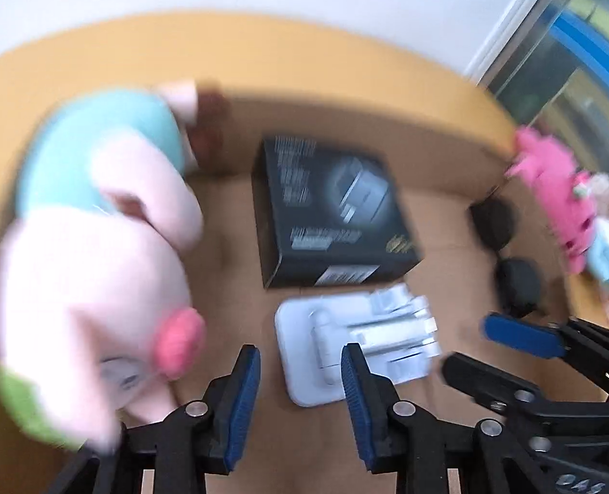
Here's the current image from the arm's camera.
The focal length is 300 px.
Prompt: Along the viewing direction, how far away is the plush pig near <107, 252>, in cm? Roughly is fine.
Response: Close to 8 centimeters.

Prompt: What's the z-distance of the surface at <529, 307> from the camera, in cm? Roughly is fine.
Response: Close to 23 centimeters.

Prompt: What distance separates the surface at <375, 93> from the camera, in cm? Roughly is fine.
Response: Estimated at 40 centimeters.

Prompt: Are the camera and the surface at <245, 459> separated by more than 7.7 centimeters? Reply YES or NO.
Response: YES

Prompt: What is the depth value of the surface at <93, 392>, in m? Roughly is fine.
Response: The surface at <93, 392> sits about 0.06 meters away.

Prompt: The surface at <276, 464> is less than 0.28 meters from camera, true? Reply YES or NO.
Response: YES

